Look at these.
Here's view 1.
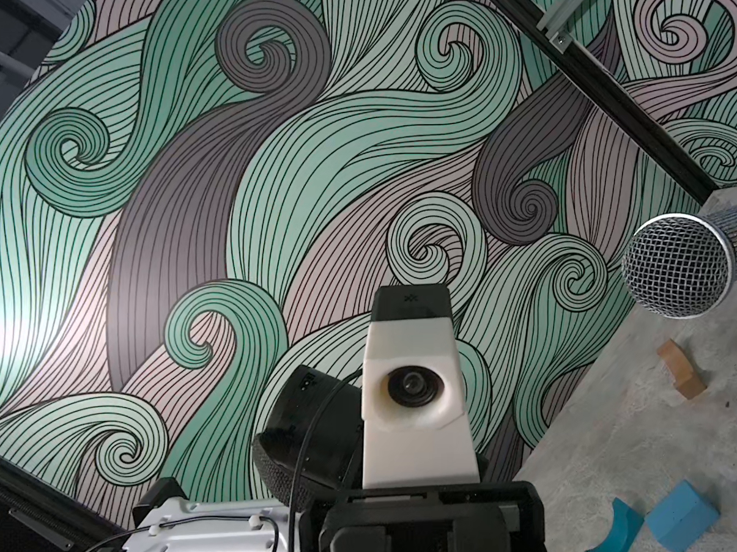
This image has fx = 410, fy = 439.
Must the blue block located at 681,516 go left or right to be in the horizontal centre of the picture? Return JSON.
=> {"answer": "left"}
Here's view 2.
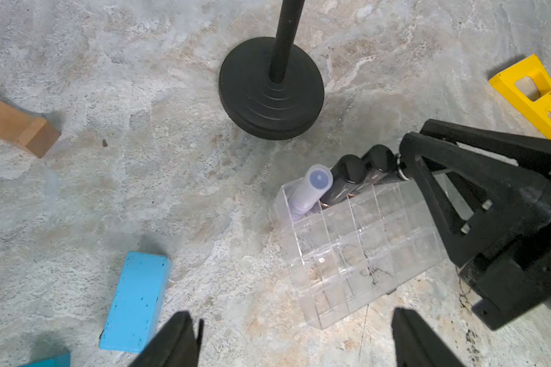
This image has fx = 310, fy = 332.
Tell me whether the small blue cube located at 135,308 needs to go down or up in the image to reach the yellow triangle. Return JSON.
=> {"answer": "up"}
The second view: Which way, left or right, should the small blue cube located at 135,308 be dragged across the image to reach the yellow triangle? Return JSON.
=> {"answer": "right"}
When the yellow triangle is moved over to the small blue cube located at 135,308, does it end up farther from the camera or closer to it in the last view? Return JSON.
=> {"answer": "closer"}
